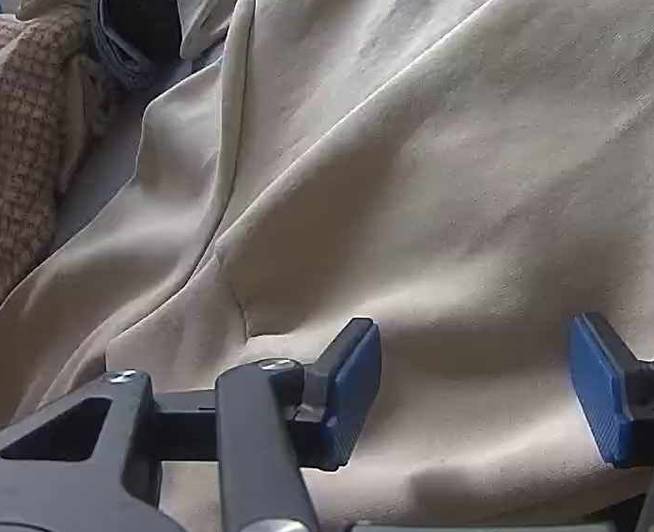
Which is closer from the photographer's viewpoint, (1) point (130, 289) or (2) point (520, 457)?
(2) point (520, 457)

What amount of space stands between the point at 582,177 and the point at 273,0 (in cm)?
20.9

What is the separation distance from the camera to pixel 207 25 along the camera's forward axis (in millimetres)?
438

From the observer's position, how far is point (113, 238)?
36.3cm

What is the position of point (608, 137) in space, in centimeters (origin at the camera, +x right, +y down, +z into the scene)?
(7.0, -3.2, 16.3)

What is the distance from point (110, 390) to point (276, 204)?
15.4cm

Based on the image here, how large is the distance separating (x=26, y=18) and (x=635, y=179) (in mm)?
581

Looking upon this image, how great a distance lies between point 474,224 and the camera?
186 mm

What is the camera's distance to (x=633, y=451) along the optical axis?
0.085 m

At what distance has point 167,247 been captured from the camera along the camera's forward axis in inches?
12.50

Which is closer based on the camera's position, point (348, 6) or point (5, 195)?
point (348, 6)

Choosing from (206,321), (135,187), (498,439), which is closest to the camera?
(498,439)

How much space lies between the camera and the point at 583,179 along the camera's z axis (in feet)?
0.541

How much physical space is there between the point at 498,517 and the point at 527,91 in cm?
11.8

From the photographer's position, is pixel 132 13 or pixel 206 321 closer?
pixel 206 321

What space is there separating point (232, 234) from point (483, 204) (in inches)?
3.78

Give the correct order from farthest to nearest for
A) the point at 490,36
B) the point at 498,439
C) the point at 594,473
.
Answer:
the point at 490,36
the point at 498,439
the point at 594,473

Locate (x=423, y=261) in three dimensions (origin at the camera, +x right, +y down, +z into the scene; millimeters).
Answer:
(27, -1, 196)

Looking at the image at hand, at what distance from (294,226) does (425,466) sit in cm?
11.4

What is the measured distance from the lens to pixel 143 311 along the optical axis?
30.2 cm

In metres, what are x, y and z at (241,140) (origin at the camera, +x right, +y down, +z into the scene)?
(-0.038, -0.053, 0.302)

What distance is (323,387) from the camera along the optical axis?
101mm

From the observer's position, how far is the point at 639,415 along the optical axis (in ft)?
0.276
